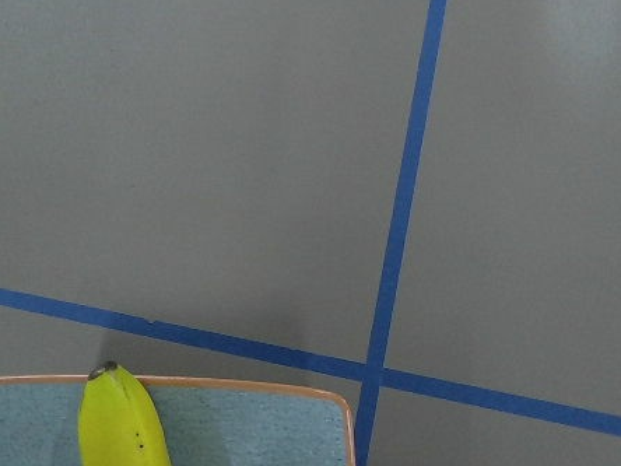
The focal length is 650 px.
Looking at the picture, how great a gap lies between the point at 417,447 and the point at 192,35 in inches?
11.13

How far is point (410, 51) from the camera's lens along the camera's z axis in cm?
39.1

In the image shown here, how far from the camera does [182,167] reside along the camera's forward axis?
400 mm

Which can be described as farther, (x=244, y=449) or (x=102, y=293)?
(x=102, y=293)

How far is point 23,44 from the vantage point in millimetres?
428

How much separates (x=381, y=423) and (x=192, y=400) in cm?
10.9

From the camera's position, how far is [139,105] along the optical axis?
410 millimetres

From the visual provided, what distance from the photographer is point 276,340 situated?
0.378 m

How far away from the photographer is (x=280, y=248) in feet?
1.263

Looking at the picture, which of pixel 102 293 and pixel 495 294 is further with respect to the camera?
pixel 102 293

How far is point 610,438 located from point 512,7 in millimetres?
250

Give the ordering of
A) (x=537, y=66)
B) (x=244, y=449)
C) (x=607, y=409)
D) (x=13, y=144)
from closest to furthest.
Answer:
(x=244, y=449)
(x=607, y=409)
(x=537, y=66)
(x=13, y=144)

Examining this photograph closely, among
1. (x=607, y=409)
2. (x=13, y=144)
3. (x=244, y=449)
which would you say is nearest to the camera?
(x=244, y=449)

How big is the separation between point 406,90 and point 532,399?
0.622 ft

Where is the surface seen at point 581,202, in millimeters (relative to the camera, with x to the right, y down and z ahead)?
(153, -17, 366)

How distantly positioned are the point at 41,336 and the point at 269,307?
141 mm

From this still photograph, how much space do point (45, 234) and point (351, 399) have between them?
213mm

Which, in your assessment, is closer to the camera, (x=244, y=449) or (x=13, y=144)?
(x=244, y=449)

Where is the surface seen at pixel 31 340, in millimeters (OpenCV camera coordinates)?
(-169, 65, 397)

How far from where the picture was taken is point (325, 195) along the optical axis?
15.19 inches

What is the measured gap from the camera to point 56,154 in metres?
0.413

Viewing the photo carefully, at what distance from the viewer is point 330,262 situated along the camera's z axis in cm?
38.0

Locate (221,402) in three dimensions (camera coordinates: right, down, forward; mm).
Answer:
(-43, 81, 316)
